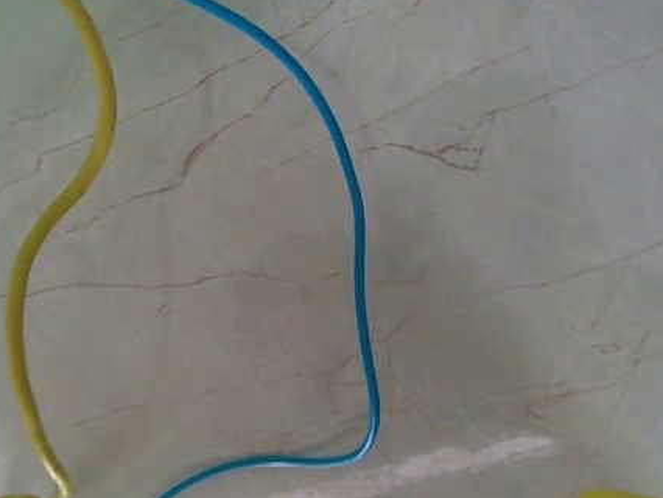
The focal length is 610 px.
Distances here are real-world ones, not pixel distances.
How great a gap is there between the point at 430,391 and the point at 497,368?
0.01m

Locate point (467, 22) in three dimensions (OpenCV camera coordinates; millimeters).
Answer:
(23, -39, 110)

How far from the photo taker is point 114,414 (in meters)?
0.14

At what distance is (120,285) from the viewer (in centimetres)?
13.3

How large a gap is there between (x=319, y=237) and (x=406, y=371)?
3.2cm

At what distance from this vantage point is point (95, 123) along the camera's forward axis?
0.13 metres

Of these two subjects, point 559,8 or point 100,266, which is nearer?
point 559,8

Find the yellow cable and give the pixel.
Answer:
(41,231)

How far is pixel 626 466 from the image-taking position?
117 millimetres

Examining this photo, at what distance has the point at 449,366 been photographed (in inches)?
4.75

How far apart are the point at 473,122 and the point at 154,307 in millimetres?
76

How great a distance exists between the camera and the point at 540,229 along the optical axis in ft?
0.37

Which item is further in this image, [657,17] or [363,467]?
[363,467]

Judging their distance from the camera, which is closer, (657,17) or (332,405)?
(657,17)

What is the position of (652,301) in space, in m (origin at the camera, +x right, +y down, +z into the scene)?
(0.057, 0.009, 0.111)

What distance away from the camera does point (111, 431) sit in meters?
0.14

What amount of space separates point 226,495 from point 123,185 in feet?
0.24

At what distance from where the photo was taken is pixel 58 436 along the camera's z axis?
145 mm
